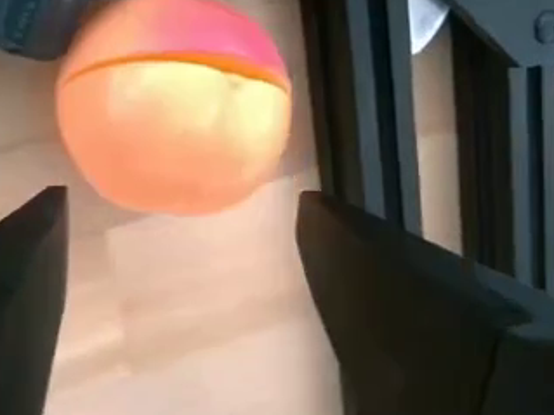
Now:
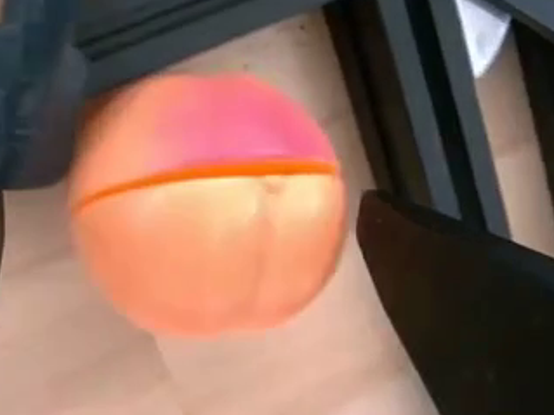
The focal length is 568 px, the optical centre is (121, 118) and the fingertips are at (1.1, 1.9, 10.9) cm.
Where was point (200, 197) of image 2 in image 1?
[177, 77]
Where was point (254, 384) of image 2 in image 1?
[182, 292]
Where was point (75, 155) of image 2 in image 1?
[73, 41]
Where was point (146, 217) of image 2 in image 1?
[129, 87]
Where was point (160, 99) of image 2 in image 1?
[155, 2]
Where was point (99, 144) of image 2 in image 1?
[96, 33]
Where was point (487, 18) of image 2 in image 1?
[430, 6]
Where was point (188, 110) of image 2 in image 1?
[178, 12]
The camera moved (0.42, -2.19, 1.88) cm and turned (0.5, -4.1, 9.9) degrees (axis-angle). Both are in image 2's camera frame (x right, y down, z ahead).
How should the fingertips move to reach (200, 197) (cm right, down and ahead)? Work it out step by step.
Same point in image 1: (177, 77)
Lens distortion: small
With the camera's turn undone = (177, 77) rotated by (-0.5, 4.1, -9.9) degrees = (211, 69)
Disparity in y = 69 - 197 = -128 px
Pixels from centre = 69 - 118 = -49 px
Depth = (focal length * move down - pixels from centre * move ahead) / disparity = (568 * (-2.19) - (-49) * 1.88) / (-128) = (-1243.92 - (-92.12)) / (-128) = -1151.8 / (-128) = 9.0 cm
Right of the camera = (x - centre x) * depth / focal length = (200 - 121) * 9.0 / 568 = 1.3 cm
Down from the camera = (y - centre y) * depth / focal length = (197 - 118) * 9.0 / 568 = 1.3 cm
Offset = (right, down, depth) - fingertips = (1.3, 1.3, 9.0) - (1.1, 1.9, 10.9) = (0.2, -0.6, -1.9) cm
Would the fingertips close on that exact spot? maybe
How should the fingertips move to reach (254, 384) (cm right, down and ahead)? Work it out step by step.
Same point in image 1: (182, 292)
Lens distortion: small
With the camera's turn undone = (182, 292) rotated by (-0.5, 4.1, -9.9) degrees = (254, 283)
Disparity in y = 283 - 384 = -101 px
Pixels from centre = 283 - 118 = 165 px
Depth = (focal length * move down - pixels from centre * move ahead) / disparity = (568 * (-2.19) - 165 * 1.88) / (-101) = (-1243.92 - 310.2) / (-101) = -1554.12 / (-101) = 15.4 cm
Right of the camera = (x - centre x) * depth / focal length = (254 - 121) * 15.4 / 568 = 3.6 cm
Down from the camera = (y - centre y) * depth / focal length = (384 - 118) * 15.4 / 568 = 7.2 cm
Offset = (right, down, depth) - fingertips = (3.6, 7.2, 15.4) - (1.1, 1.9, 10.9) = (2.5, 5.3, 4.5) cm
Would the fingertips close on that exact spot? no
